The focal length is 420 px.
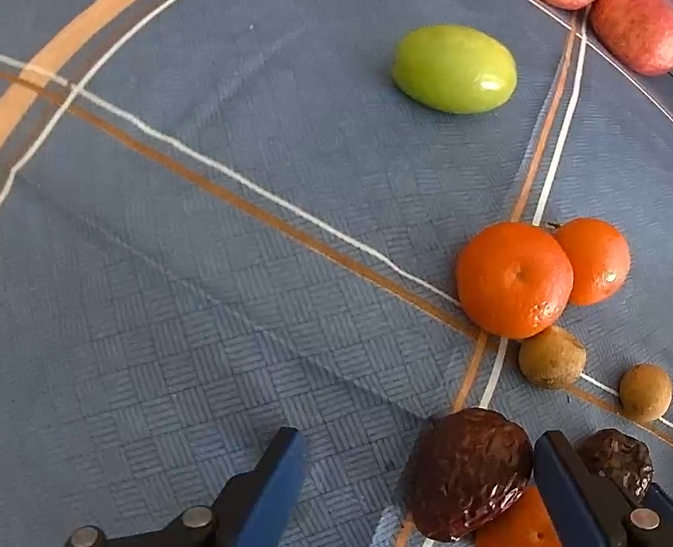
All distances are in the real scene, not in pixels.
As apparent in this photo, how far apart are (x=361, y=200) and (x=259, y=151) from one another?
0.137ft

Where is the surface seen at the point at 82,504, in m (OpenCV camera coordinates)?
(-0.087, 0.069, 0.101)

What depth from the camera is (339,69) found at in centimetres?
16.4

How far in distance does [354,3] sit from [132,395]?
195 mm

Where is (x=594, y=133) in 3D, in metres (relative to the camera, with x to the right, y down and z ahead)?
(0.135, -0.082, 0.186)

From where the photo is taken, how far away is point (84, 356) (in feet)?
0.377

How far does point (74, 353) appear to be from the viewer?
11.4 centimetres

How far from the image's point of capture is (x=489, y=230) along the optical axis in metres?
0.128

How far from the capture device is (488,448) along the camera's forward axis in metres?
0.104

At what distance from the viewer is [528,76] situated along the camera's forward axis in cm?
18.7

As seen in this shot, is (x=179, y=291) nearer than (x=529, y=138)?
Yes

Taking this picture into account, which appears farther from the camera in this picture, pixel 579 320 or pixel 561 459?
pixel 579 320

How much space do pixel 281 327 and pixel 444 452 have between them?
63 millimetres

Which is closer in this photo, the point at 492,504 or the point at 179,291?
the point at 492,504

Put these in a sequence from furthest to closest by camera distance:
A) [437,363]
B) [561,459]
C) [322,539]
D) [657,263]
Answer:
[657,263], [437,363], [322,539], [561,459]

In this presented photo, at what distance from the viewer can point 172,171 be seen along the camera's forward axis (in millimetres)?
138

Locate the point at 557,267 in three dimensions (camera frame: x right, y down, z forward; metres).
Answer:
(0.070, -0.003, 0.120)

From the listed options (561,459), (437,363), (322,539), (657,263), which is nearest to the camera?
(561,459)

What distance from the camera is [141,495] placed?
0.106 meters

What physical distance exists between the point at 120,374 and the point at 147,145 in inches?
3.15

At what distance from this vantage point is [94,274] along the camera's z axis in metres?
0.123

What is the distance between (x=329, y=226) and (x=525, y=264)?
0.067 metres

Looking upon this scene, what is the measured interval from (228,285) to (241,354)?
0.022 m
